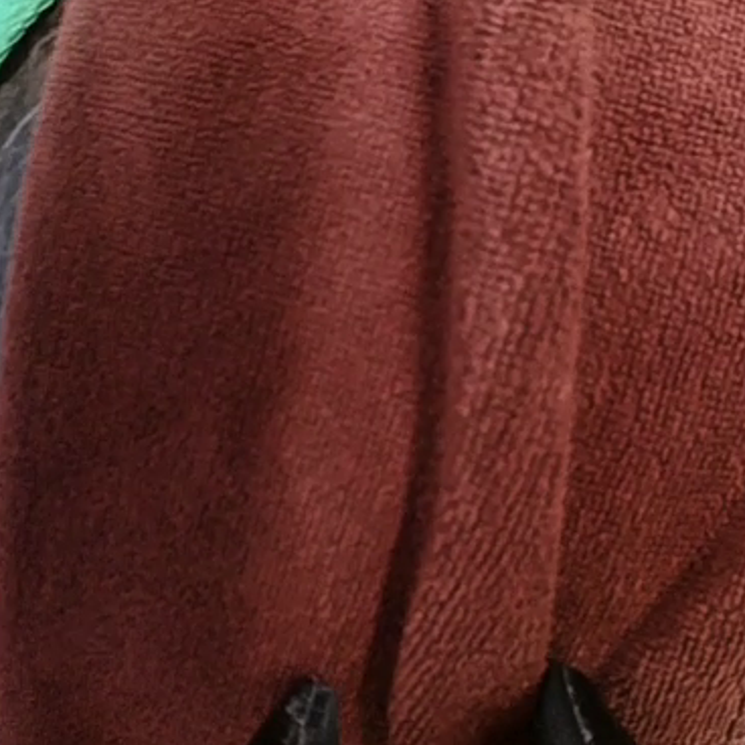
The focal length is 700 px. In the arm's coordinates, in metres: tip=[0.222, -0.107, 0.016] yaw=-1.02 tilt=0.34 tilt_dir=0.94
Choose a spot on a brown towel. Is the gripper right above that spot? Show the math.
Brown towel: at (513, 221)
Where the gripper would land: (438, 703)
Error right in the picture ≈ 0.011 m
Error up in the picture ≈ 0.068 m
Picture right, in the arm's axes = (cos(yaw), sin(yaw)) = (cos(-1.02), sin(-1.02)) = (0.523, -0.852)
Picture up, in the arm's axes = (-sin(yaw), cos(yaw)) = (0.852, 0.523)
Move = error right · picture right + error up · picture up = 0.011 · (0.523, -0.852) + 0.068 · (0.852, 0.523) = (0.064, 0.026) m
Target = tip + move = (0.222, -0.107) + (0.064, 0.026) = (0.286, -0.081) m
Length of the move = √(0.064² + 0.026²) = 0.069 m
Lined up (within 0.02 m)? 0.069 ≥ 0.02, so no
